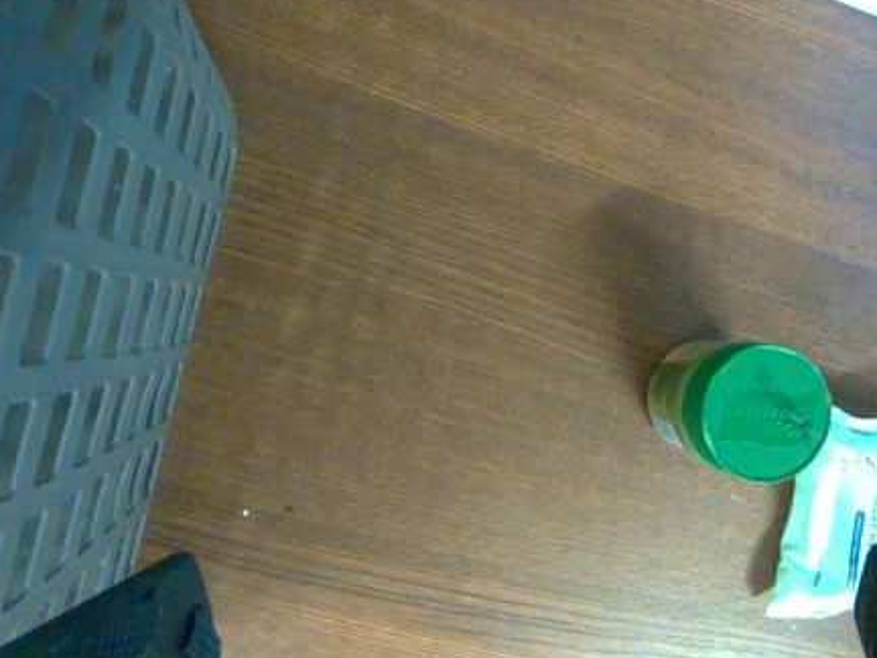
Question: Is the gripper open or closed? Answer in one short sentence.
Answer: The gripper is open.

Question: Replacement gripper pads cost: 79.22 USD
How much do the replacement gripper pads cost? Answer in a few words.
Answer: 79.22 USD

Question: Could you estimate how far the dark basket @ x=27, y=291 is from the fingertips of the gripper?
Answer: approx 15.0 cm

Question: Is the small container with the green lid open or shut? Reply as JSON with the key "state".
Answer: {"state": "shut"}

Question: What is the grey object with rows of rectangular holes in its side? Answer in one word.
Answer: Basket

